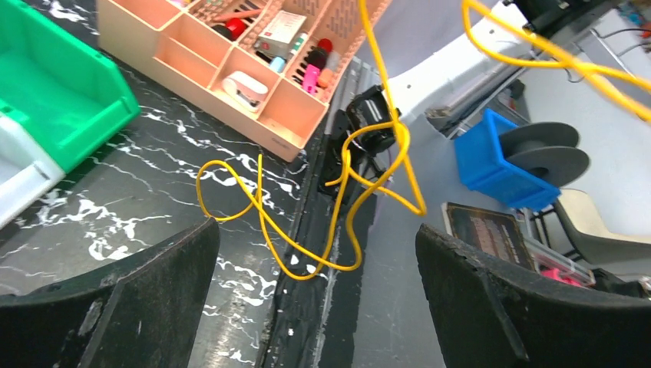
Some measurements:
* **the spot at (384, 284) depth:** 527 mm.
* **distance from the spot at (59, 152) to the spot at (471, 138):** 757 mm.
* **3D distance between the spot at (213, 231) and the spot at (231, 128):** 402 mm.
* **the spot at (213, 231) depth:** 143 mm.
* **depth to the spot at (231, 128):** 519 mm.
